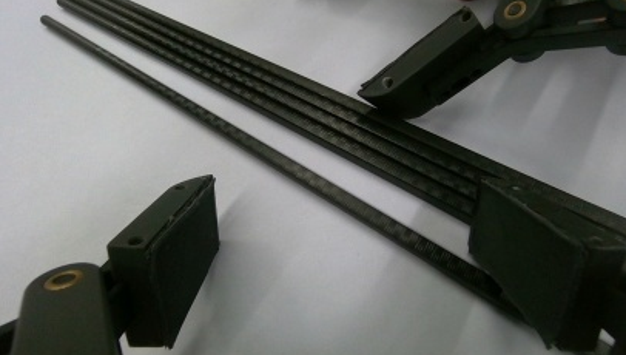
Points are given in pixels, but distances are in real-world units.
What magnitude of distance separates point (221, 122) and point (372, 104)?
5.3cm

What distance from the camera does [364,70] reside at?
13.4cm

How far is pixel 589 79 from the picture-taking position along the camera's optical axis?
0.434ft

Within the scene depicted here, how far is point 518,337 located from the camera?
8.7 cm

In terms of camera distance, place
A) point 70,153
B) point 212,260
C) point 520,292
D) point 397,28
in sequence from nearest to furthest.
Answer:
point 520,292
point 212,260
point 70,153
point 397,28

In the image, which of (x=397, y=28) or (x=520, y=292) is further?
(x=397, y=28)

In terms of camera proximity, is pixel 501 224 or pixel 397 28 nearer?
pixel 501 224

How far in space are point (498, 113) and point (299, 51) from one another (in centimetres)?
8.2

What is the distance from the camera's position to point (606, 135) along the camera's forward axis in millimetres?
119

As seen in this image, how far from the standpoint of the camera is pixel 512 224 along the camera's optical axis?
0.072 m

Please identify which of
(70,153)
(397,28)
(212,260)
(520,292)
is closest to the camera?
(520,292)

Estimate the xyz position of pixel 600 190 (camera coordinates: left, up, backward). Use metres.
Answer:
(-0.095, -0.004, -0.109)

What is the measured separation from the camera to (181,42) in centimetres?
13.7

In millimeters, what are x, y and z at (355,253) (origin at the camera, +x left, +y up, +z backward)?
(-12, -22, -98)

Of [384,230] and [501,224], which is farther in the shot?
[384,230]

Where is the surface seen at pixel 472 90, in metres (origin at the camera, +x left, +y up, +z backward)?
(-0.062, 0.034, -0.129)

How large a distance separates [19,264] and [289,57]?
0.114 m

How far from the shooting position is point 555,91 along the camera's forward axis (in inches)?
5.08

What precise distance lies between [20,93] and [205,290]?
11.1 cm

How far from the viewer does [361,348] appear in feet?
0.282

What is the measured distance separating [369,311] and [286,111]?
71 millimetres

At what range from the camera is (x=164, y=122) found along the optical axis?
0.121 meters

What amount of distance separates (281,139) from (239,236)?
37mm
